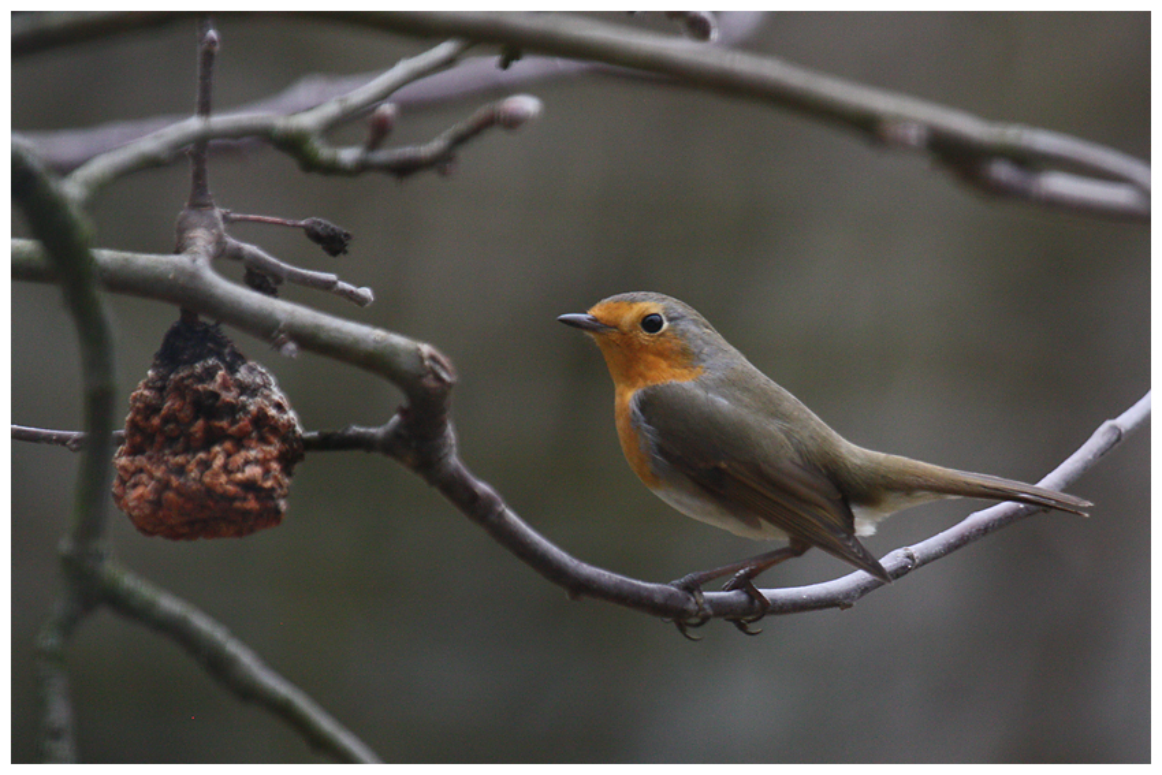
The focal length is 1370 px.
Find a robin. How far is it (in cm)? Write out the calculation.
Pixel: (755, 444)
Endpoints: (558, 317), (1083, 514)
Size in pixels = √((1083 − 558)² + (514 − 317)²) = 561 px
Physical size ≈ 13.3 cm
Distance = focal length × physical size / size in pixels = 1370 × 13.3 / 561 = 32.5 cm
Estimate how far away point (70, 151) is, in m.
0.372
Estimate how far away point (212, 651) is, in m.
0.232
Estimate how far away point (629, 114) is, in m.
0.491
